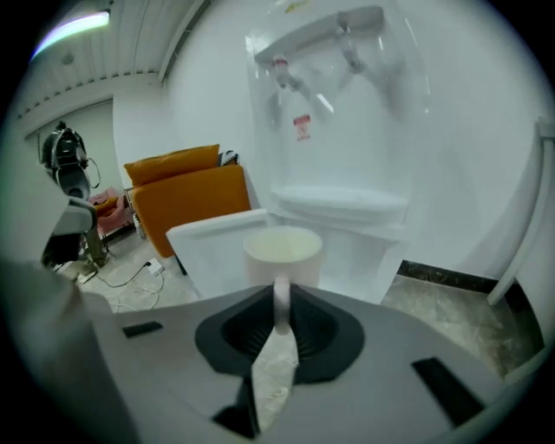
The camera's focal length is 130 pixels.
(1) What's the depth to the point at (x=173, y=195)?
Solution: 22.4 in.
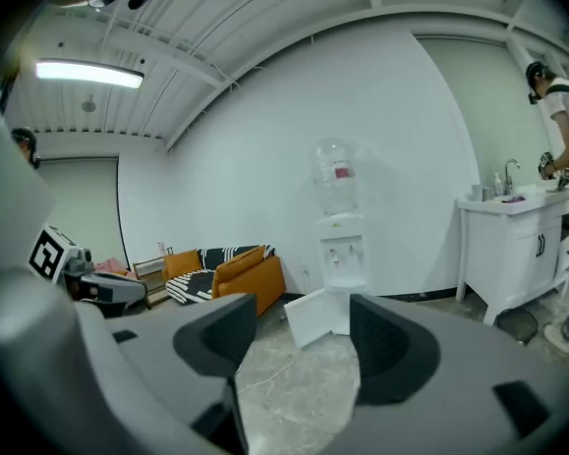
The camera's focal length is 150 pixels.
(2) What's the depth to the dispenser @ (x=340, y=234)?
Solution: 31.0 in.
